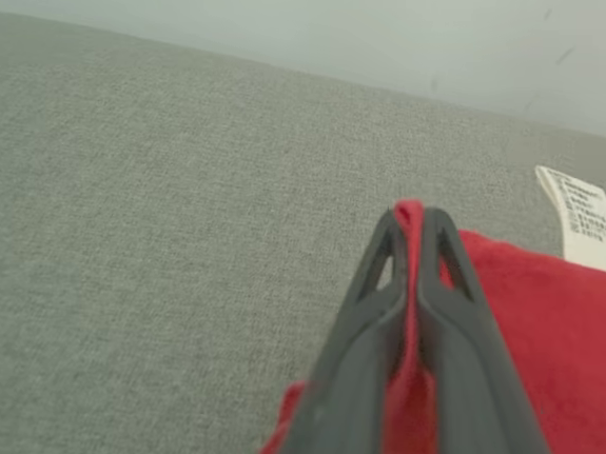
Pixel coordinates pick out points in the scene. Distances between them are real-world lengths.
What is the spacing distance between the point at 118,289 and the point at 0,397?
1.66 inches

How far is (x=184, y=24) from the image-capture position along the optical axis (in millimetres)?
472

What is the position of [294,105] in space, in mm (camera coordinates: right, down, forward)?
(-5, -68, 286)

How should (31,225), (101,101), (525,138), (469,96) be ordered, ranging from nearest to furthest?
(31,225) → (101,101) → (525,138) → (469,96)

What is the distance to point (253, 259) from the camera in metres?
0.196

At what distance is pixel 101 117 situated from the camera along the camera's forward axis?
0.833 feet

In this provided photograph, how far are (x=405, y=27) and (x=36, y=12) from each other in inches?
12.97

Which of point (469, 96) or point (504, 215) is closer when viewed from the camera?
point (504, 215)

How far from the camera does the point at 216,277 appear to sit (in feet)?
0.620

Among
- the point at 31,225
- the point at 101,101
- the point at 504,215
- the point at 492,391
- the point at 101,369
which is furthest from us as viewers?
the point at 101,101

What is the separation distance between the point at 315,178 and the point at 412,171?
0.049 meters

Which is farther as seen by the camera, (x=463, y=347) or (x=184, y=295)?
(x=184, y=295)

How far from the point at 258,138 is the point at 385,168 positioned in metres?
0.062

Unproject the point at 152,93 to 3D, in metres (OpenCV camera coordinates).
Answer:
(-0.077, -0.069, 0.276)

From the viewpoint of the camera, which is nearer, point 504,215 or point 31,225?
point 31,225

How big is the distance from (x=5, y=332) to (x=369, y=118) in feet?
0.624

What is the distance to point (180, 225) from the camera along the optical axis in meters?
0.205

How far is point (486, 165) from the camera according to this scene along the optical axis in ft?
0.844

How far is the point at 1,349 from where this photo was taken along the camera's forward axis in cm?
16.7

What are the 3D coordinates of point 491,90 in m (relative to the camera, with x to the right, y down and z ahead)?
(0.181, -0.133, 0.469)

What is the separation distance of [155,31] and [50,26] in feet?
0.503

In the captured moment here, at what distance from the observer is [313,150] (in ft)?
0.817

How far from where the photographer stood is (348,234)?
0.209 m
